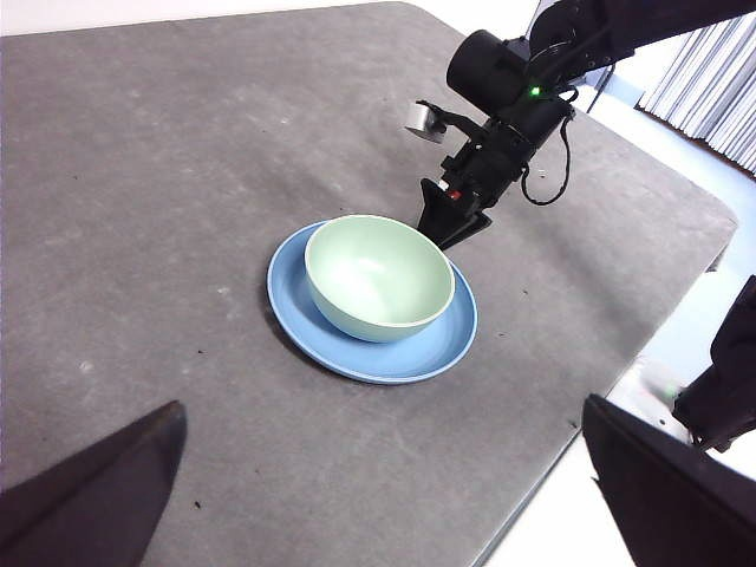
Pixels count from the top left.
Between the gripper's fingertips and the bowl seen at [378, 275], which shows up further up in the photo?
the bowl seen at [378, 275]
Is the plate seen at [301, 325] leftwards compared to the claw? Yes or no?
yes
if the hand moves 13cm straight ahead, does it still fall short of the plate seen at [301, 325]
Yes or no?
yes
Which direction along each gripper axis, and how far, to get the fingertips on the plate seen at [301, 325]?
left: 7.6cm, down: 12.7cm and forward: 32.1cm
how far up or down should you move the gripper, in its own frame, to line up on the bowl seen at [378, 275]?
down: 11.0cm
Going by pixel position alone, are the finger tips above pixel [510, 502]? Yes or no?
yes
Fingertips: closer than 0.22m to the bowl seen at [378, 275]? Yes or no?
no
